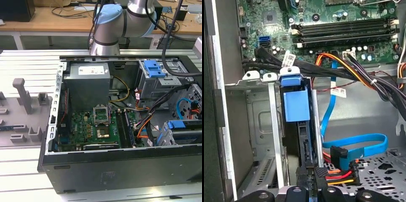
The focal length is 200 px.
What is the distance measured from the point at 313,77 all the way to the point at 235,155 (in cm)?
13.7

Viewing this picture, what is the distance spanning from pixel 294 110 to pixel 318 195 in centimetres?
7.6

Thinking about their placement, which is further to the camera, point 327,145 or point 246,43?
point 246,43

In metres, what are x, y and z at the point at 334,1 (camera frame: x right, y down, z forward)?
(0.046, -0.154, 0.312)

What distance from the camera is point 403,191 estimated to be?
220 mm

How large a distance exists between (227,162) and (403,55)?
0.28 meters

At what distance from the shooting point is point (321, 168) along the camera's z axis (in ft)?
0.50

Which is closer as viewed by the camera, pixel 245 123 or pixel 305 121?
pixel 305 121

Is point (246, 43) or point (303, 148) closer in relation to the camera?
point (303, 148)

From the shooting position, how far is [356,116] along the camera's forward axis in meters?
0.34

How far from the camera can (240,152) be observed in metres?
0.26

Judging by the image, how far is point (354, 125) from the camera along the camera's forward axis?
0.34 meters

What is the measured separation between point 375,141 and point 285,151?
20.4 cm

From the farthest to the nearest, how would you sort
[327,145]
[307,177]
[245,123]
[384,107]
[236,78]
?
[384,107] → [245,123] → [236,78] → [327,145] → [307,177]

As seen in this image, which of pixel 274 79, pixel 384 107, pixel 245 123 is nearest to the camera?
pixel 274 79

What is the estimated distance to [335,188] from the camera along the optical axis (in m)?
0.12

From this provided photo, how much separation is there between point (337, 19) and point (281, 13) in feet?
0.29

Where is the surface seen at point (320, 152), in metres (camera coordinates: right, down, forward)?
(0.014, 0.048, 0.191)

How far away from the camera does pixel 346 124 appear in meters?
0.34

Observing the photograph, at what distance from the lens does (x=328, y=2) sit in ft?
1.02

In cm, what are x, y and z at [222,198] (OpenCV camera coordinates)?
(-6.8, 8.0, 16.3)

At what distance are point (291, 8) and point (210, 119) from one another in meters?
0.23

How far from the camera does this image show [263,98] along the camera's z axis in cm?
33.0
